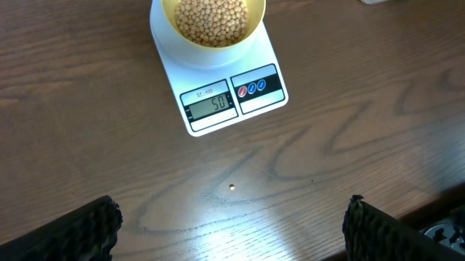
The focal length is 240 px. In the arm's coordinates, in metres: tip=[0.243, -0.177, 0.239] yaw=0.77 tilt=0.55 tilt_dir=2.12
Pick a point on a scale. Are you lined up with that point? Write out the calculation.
Scale: pixel (228, 86)
Going straight down, the gripper lands at: (210, 166)
Gap right in the image ≈ 0.022 m
Gap up in the image ≈ 0.113 m
Image right, in the arm's axes = (cos(yaw), sin(yaw)) = (cos(0.77), sin(0.77)) = (0.718, 0.696)
Image up, in the arm's axes = (-sin(yaw), cos(yaw)) = (-0.696, 0.718)
Move = gap right × image right + gap up × image up = 0.022 × (0.718, 0.696) + 0.113 × (-0.696, 0.718) = (-0.063, 0.096) m
Goal = tip + move = (0.243, -0.177) + (-0.063, 0.096) = (0.180, -0.081) m
Distance to move = √((-0.063)² + 0.096²) = 0.115 m
Lined up (within 0.02 m)? 0.115 ≥ 0.02, so no
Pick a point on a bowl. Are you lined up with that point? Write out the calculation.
Bowl: pixel (259, 11)
Going straight down, the gripper lands at: (210, 166)
Gap right in the image ≈ 0.051 m
Gap up in the image ≈ 0.192 m
Image right, in the arm's axes = (cos(yaw), sin(yaw)) = (cos(0.77), sin(0.77)) = (0.718, 0.696)
Image up, in the arm's axes = (-sin(yaw), cos(yaw)) = (-0.696, 0.718)
Move = gap right × image right + gap up × image up = 0.051 × (0.718, 0.696) + 0.192 × (-0.696, 0.718) = (-0.097, 0.173) m
Goal = tip + move = (0.243, -0.177) + (-0.097, 0.173) = (0.146, -0.004) m
Distance to move = √((-0.097)² + 0.173²) = 0.198 m
Lined up (within 0.02 m)? 0.198 ≥ 0.02, so no
